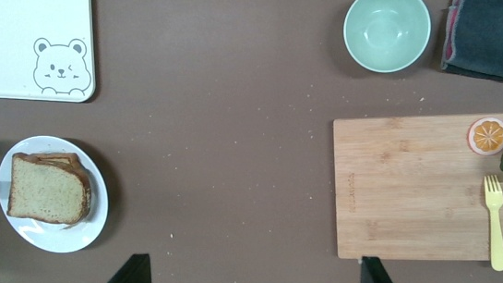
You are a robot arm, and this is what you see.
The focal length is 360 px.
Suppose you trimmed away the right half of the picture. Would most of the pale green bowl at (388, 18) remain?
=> No.
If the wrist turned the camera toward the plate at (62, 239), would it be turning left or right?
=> Left.
